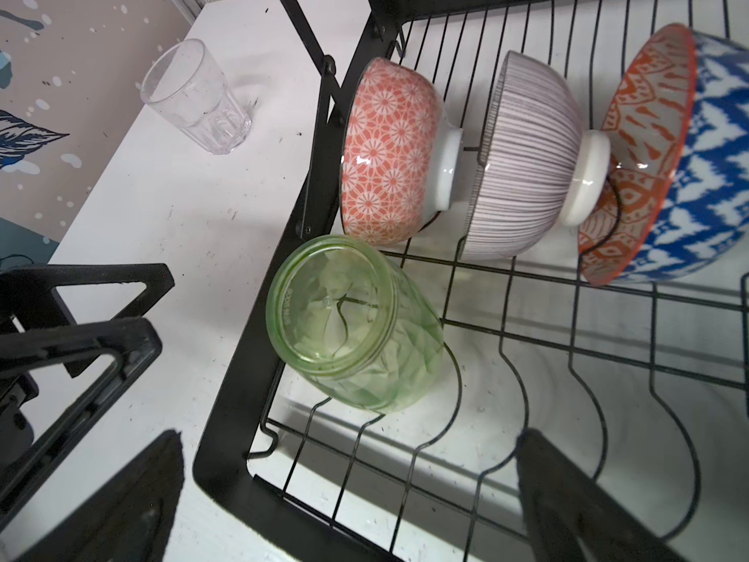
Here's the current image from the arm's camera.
To centre the dish rack @ [678, 383] in view, should the wrist camera pan right or left?
[A] left [B] right
[B] right
If the robot was trying to centre the blue-patterned bowl @ [698, 120], did its aim overshoot to the right?
[A] yes [B] no
[B] no
